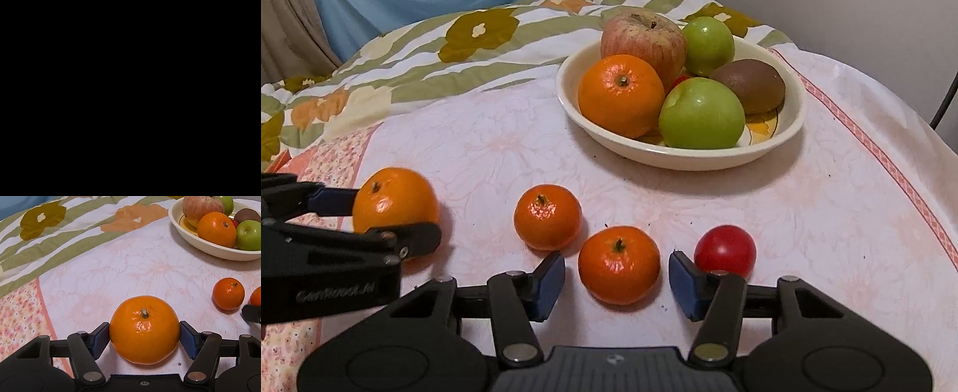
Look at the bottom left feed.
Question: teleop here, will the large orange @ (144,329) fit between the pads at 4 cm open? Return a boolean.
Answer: false

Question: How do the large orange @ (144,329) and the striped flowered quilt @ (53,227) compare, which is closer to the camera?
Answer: the large orange

